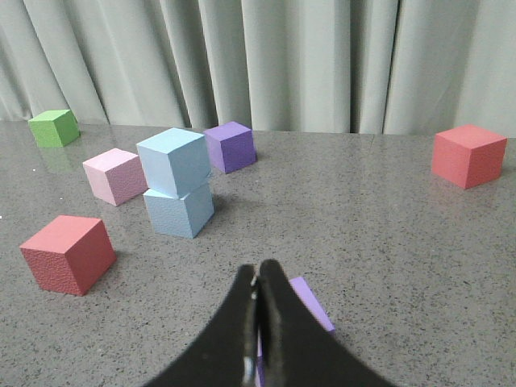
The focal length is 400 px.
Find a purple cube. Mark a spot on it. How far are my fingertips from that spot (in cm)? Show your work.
Where the fingertips would meet: at (265, 293), depth ≈ 11.7 cm
Purple cube: at (231, 151), depth ≈ 63.6 cm
Forward = object depth - fingertip depth = 63.6 - 11.7 = 51.9 cm
Right of the fingertips ≈ -4.1 cm
Down from the fingertips ≈ -8.5 cm
Distance = sqrt(forward^2 + right^2 + down^2) = sqrt(51.9^2 + (-4.1)^2 + (-8.5)^2) = 52.8 cm
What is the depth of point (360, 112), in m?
0.725
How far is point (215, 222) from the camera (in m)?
0.527
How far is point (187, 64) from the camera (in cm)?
79.6
